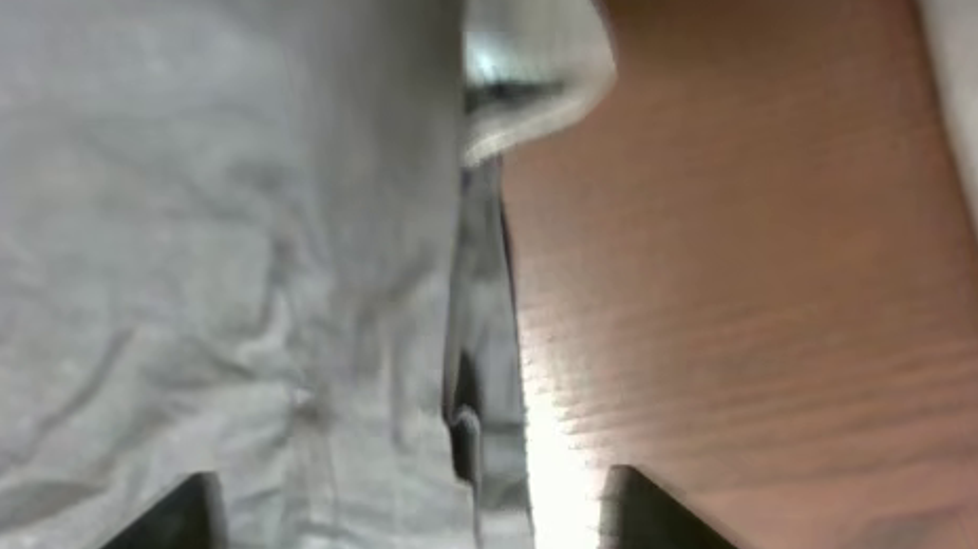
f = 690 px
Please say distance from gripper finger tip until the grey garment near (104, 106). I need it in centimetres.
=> 15.2
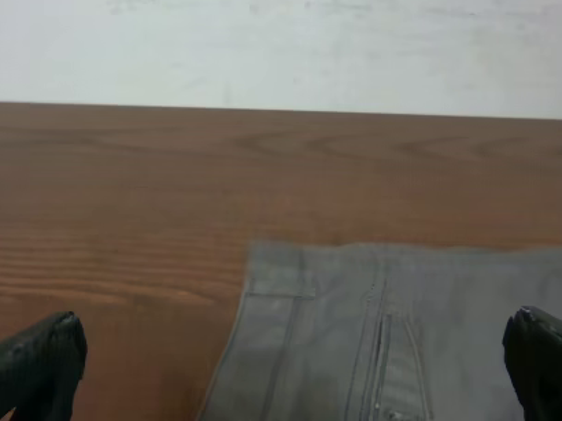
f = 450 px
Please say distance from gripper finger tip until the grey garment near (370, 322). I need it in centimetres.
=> 22.7
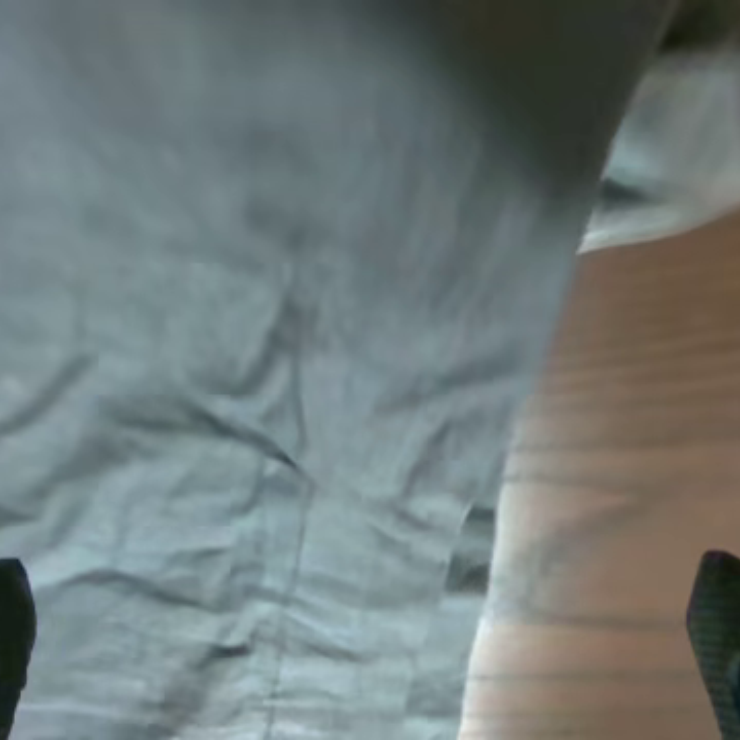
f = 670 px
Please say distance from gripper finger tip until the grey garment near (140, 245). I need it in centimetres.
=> 11.4
